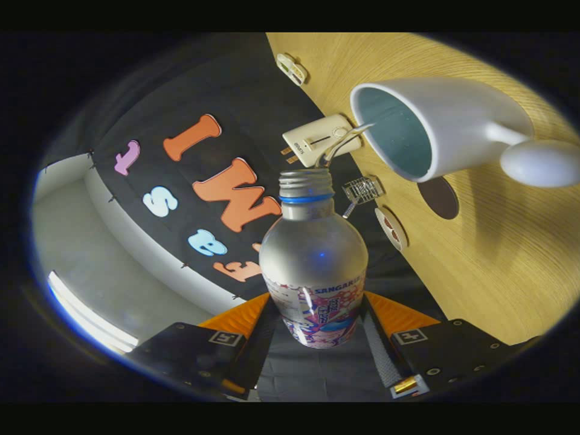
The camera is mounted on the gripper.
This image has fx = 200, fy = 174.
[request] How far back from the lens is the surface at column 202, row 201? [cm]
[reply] 96.2 cm.
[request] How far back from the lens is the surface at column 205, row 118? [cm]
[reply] 68.0 cm.
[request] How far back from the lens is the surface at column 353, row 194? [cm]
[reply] 63.0 cm.
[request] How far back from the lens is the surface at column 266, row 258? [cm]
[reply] 10.7 cm.
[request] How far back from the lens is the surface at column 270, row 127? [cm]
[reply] 71.6 cm.
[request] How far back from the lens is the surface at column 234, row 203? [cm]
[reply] 97.9 cm.
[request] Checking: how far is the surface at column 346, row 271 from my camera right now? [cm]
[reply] 9.6 cm.
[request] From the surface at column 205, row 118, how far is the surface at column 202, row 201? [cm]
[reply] 48.2 cm.
